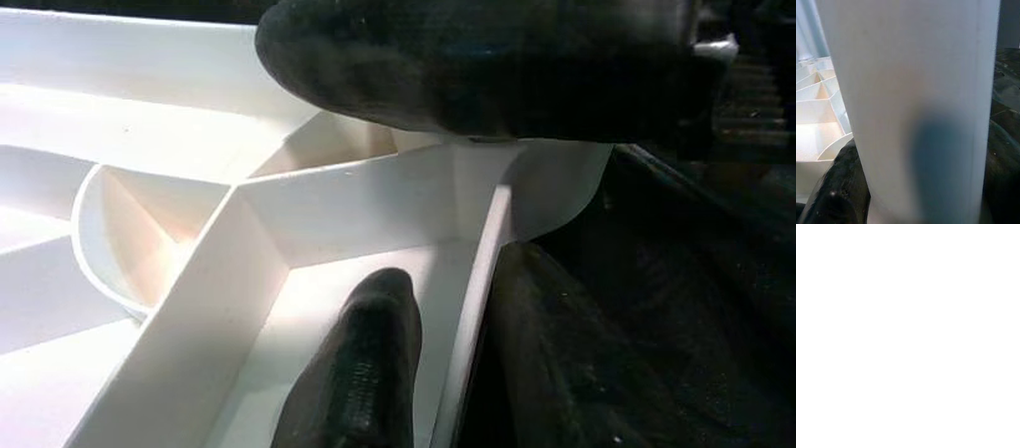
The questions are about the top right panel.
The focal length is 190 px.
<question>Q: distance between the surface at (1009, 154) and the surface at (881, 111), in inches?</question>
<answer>~1.6 inches</answer>
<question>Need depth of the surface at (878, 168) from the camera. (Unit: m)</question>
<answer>Depth: 0.055 metres.</answer>
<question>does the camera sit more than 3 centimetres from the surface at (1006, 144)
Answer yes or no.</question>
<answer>yes</answer>
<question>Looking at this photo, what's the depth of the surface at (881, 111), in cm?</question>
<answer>That's 5.2 centimetres.</answer>
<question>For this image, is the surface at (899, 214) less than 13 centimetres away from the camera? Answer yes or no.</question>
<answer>yes</answer>
